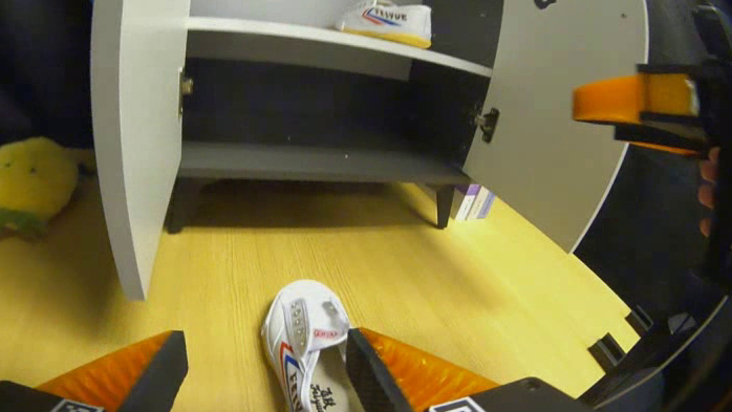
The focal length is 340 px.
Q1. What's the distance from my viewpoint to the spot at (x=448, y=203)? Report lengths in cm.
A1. ~61.2 centimeters

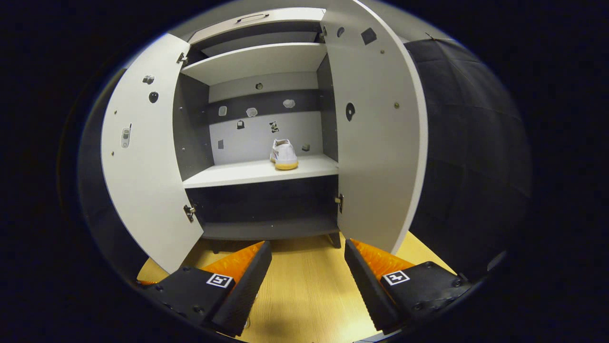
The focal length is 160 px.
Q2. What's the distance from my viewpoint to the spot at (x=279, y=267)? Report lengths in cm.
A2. ~40.5 centimeters

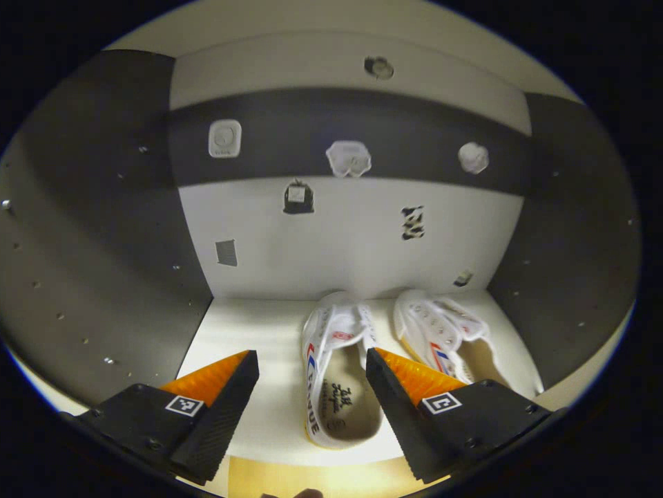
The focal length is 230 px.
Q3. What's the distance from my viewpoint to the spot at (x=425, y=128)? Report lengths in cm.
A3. ~20.3 centimeters

